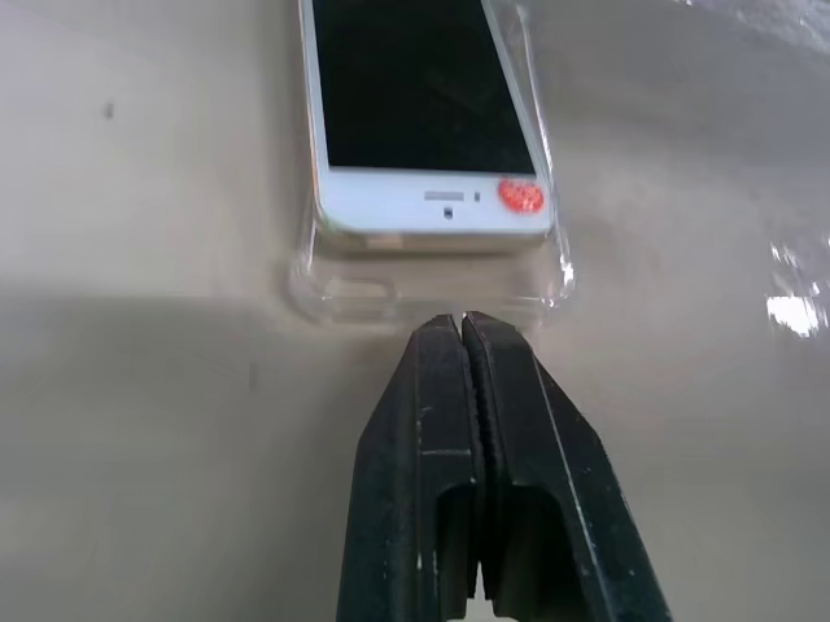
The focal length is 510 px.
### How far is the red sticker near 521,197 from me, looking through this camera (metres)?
0.116

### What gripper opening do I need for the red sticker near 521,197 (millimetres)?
11

